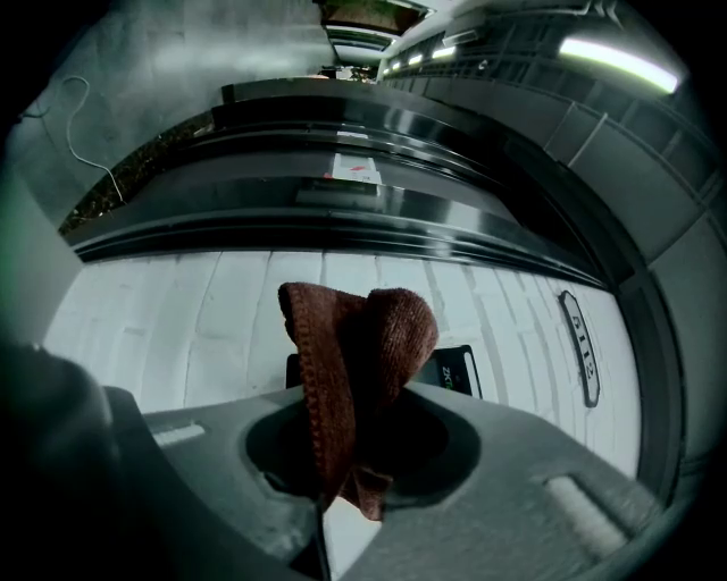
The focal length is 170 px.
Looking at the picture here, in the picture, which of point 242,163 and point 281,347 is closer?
point 281,347

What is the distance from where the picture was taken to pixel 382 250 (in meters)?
0.198

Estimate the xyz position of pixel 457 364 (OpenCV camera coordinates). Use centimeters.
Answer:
(7.9, 6.4, 13.0)

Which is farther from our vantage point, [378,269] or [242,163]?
[242,163]

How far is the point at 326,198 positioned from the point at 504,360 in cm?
28.8

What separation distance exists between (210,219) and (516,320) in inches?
16.44

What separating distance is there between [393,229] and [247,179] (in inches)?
8.12

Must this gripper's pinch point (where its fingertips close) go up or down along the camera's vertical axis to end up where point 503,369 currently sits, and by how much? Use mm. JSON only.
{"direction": "down", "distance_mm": 42}

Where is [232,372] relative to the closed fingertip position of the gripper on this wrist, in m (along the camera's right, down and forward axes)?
(-0.105, 0.017, 0.009)

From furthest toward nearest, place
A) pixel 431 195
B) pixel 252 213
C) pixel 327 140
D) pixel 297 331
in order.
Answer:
pixel 327 140
pixel 431 195
pixel 252 213
pixel 297 331

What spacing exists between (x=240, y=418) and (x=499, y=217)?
40.3 cm

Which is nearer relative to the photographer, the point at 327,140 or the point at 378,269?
the point at 378,269

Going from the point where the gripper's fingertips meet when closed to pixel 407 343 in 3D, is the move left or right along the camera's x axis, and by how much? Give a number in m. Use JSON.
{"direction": "right", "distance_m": 0.026}

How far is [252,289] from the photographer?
15.4 centimetres

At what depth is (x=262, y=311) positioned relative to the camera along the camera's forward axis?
5.77 inches

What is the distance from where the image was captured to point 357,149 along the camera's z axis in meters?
0.799

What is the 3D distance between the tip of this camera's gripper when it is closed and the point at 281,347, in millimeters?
71

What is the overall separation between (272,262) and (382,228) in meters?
0.128

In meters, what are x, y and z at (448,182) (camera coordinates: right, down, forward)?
(0.495, -0.642, 0.864)

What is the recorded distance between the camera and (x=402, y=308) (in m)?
0.078

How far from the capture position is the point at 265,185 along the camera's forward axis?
0.584 feet

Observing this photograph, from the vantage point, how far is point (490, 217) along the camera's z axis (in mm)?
243

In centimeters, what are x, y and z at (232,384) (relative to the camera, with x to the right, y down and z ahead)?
(-11.0, 7.8, 11.1)

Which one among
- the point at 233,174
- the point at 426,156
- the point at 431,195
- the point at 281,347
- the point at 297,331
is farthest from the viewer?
the point at 426,156

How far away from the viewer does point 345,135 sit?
738 millimetres

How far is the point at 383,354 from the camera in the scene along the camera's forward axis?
73 millimetres

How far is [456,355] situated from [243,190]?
295 millimetres
